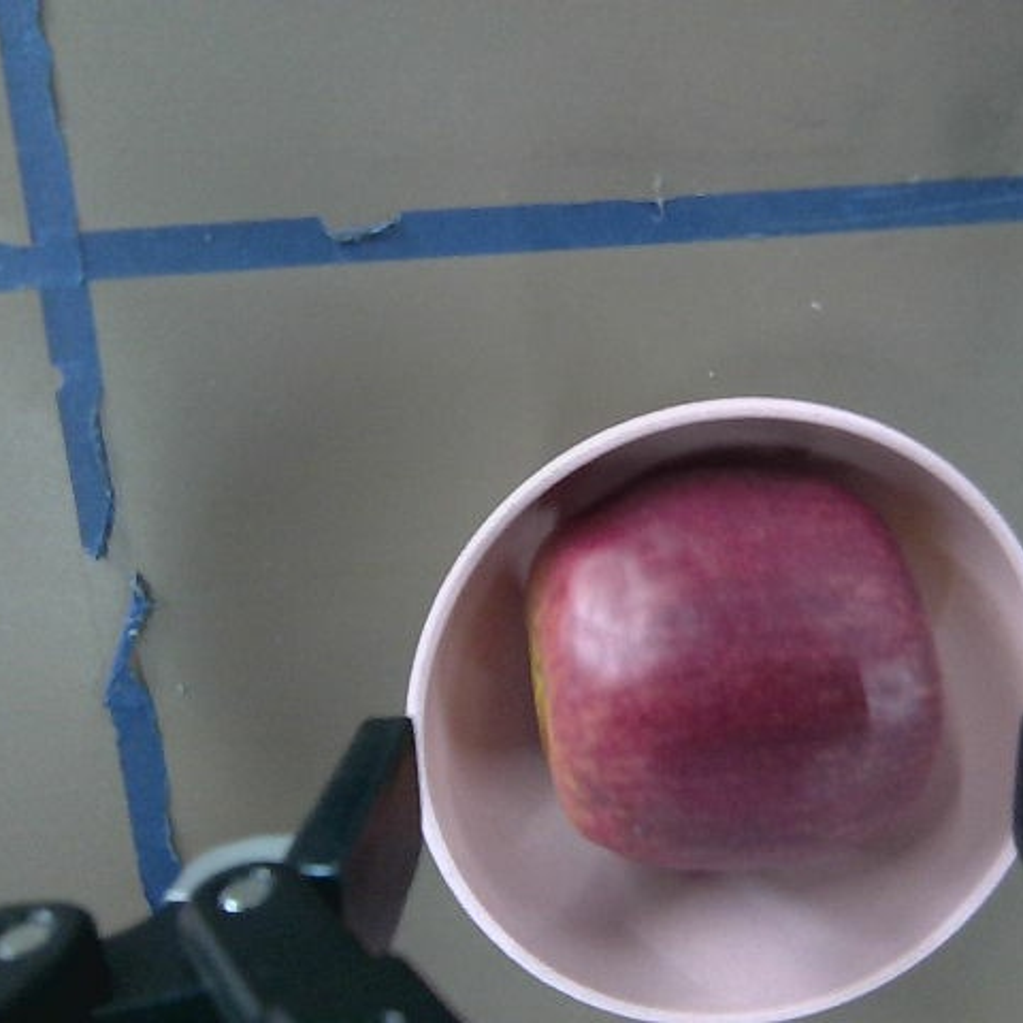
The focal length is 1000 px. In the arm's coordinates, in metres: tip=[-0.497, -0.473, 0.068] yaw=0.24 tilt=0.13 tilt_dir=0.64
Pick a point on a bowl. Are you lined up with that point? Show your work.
Bowl: at (646, 943)
Where the gripper would land: (711, 745)
Offset right in the image ~ -0.008 m
Offset up in the image ~ -0.055 m
Image right, in the arm's axes = (cos(yaw), sin(yaw)) = (cos(0.24), sin(0.24)) = (0.971, 0.238)
Image up, in the arm's axes = (-sin(yaw), cos(yaw)) = (-0.238, 0.971)
Move = offset right * image right + offset up * image up = -0.008 * (0.971, 0.238) + (-0.055) * (-0.238, 0.971) = (0.005, -0.055) m
New position = tip + move = (-0.497, -0.473) + (0.005, -0.055) = (-0.492, -0.528) m
Distance to move = sqrt(0.005**2 + (-0.055)**2) = 0.055 m
Lined up (within 0.02 m)? 0.055 >= 0.02, so no
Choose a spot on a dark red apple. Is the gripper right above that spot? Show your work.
Dark red apple: at (736, 661)
Where the gripper would land: (711, 745)
Offset right in the image ~ 0.003 m
Offset up in the image ~ 0.014 m
Image right, in the arm's axes = (cos(yaw), sin(yaw)) = (cos(0.24), sin(0.24)) = (0.971, 0.238)
Image up, in the arm's axes = (-sin(yaw), cos(yaw)) = (-0.238, 0.971)
Move = offset right * image right + offset up * image up = 0.003 * (0.971, 0.238) + 0.014 * (-0.238, 0.971) = (0.000, 0.014) m
New position = tip + move = (-0.497, -0.473) + (0.000, 0.014) = (-0.497, -0.459) m
Distance to move = sqrt(0.000**2 + 0.014**2) = 0.014 m
Lined up (within 0.02 m)? 0.014 < 0.02, so yes
